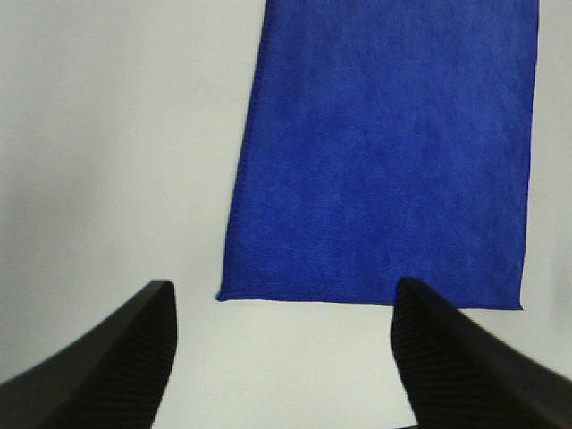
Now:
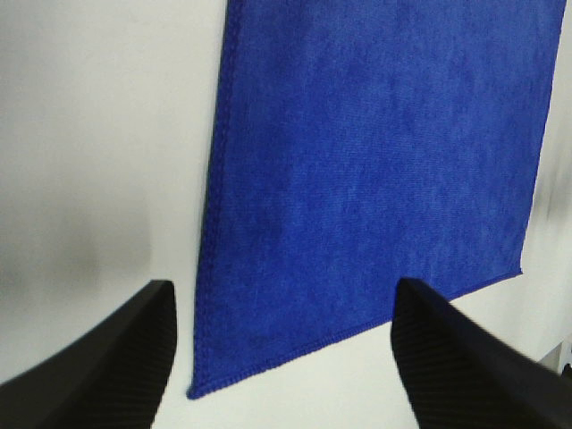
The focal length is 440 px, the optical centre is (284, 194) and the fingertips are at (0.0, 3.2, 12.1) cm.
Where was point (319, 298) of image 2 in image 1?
[311, 264]
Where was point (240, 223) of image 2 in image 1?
[256, 197]
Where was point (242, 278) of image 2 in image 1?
[255, 232]
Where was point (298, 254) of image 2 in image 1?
[295, 228]
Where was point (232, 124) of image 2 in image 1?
[252, 140]
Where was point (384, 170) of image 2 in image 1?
[363, 187]
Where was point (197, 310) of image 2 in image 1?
[226, 244]
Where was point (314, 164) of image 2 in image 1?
[306, 173]
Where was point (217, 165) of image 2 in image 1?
[243, 161]
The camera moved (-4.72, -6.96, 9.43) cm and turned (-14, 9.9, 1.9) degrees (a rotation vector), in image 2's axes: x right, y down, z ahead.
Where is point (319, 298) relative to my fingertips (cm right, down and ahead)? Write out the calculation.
In image 1: (311, 264)
Lens distortion: small
Corrected for the turn = (311, 264) rotated by (14, -9.9, -1.9) degrees = (235, 156)
Disparity in y = 156 - 298 = -142 px
Pixels from centre = 156 - 194 = -38 px
Depth = (focal length * move down - pixels from centre * move ahead) / disparity = (440 * (-6.96) - (-38) * 9.43) / (-142) = (-3062.4 - (-358.34)) / (-142) = -2704.06 / (-142) = 19.0 cm
Right of the camera = (x - centre x) * depth / focal length = (319 - 284) * 19.0 / 440 = 1.5 cm
Down from the camera = (y - centre y) * depth / focal length = (298 - 194) * 19.0 / 440 = 4.5 cm
From the fingertips = (right, down, depth) - fingertips = (1.5, 4.5, 19.0) - (0.0, 3.2, 12.1) = (1.5, 1.3, 6.9) cm
Would closing now pinch that exact spot? no
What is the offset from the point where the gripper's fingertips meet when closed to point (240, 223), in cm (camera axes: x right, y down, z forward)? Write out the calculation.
In image 1: (256, 197)
Lens distortion: small
Corrected for the turn = (256, 197) rotated by (14, -9.9, -1.9) degrees = (174, 88)
Disparity in y = 88 - 223 = -135 px
Pixels from centre = 88 - 194 = -106 px
Depth = (focal length * move down - pixels from centre * move ahead) / disparity = (440 * (-6.96) - (-106) * 9.43) / (-135) = (-3062.4 - (-999.58)) / (-135) = -2062.82 / (-135) = 15.3 cm
Right of the camera = (x - centre x) * depth / focal length = (240 - 284) * 15.3 / 440 = -1.5 cm
Down from the camera = (y - centre y) * depth / focal length = (223 - 194) * 15.3 / 440 = 1.0 cm
From the fingertips = (right, down, depth) - fingertips = (-1.5, 1.0, 15.3) - (0.0, 3.2, 12.1) = (-1.5, -2.2, 3.2) cm
Would closing now pinch that exact spot? no
